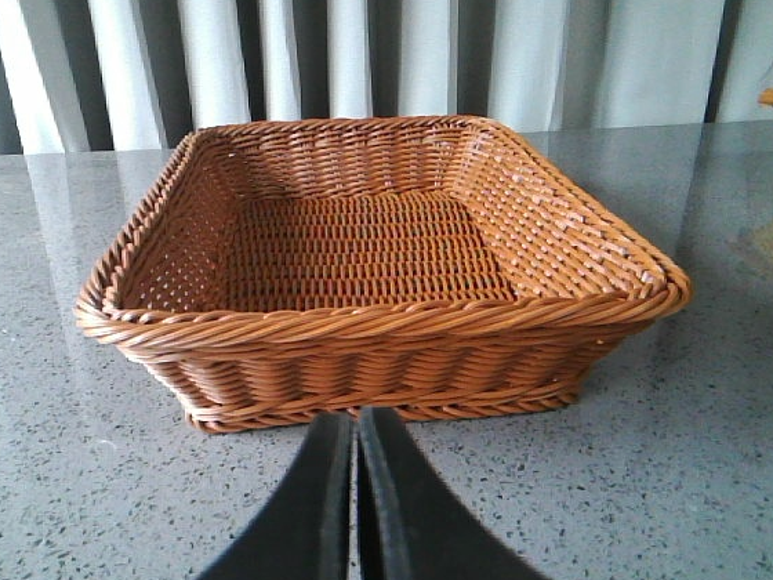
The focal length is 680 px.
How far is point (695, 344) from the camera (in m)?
0.35
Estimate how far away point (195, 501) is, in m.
0.26
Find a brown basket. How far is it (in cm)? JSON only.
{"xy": [416, 267], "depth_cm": 42.3}
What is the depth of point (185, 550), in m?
0.24
